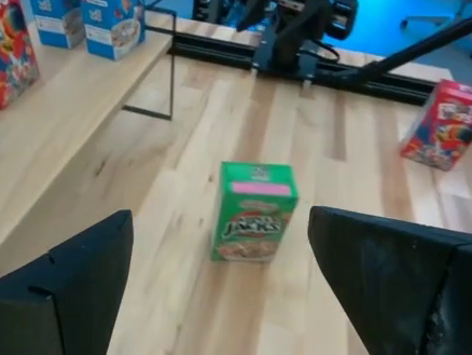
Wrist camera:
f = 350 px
how far is the green cereal box at (257, 193) off the gripper centerline, left or right? Tell me briefly.
Answer: Close to 5 centimeters right.
what sideways move puts the gripper in line with the blue box at (58, 31)? Tell me briefly.
Answer: It's 17 centimeters left.
After a 11 centimeters push forward along its pointing axis, is the end effector still shy of the green cereal box at (257, 193)? Return a boolean.
Answer: true
